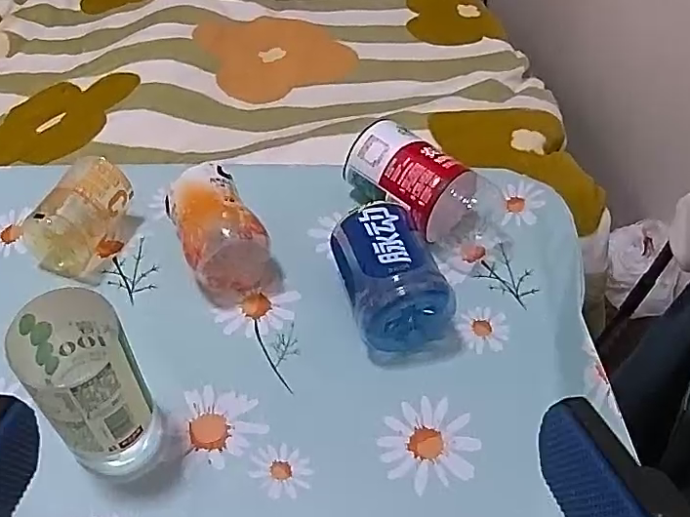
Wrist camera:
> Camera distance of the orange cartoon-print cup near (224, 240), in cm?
40.4 cm
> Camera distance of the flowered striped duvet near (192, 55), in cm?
99.4 cm
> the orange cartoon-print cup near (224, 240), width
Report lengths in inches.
2.2 in
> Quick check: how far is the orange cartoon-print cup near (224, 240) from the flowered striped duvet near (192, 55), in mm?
678 mm
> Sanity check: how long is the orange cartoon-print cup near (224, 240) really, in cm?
10.2 cm
